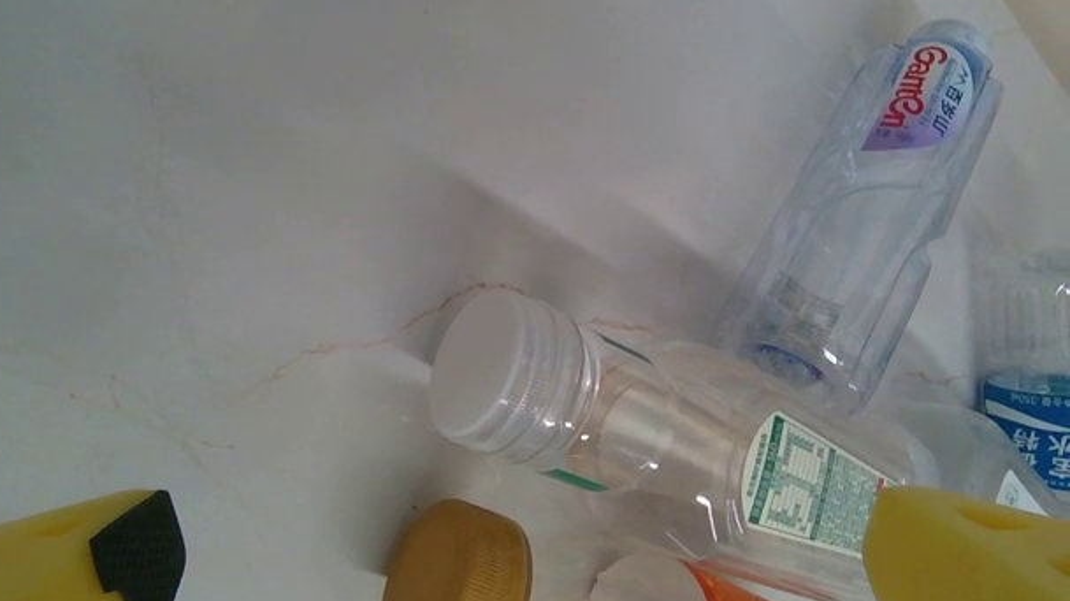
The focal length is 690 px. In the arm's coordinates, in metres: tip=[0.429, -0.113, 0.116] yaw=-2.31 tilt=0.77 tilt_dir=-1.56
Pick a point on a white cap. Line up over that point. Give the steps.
White cap: at (513, 376)
Going straight down, the gripper lands at: (299, 422)
Gap right in the image ≈ 0.035 m
Gap up in the image ≈ 0.013 m
Image right, in the arm's axes = (cos(yaw), sin(yaw)) = (cos(-2.31), sin(-2.31)) = (-0.674, -0.739)
Image up, in the arm's axes = (-sin(yaw), cos(yaw)) = (0.739, -0.674)
Move = gap right × image right + gap up × image up = 0.035 × (-0.674, -0.739) + 0.013 × (0.739, -0.674) = (-0.014, -0.035) m
New position = tip + move = (0.429, -0.113) + (-0.014, -0.035) = (0.415, -0.148) m
Distance to move = √((-0.014)² + (-0.035)²) = 0.038 m
Lined up already (within 0.02 m)? 0.038 ≥ 0.02, so no
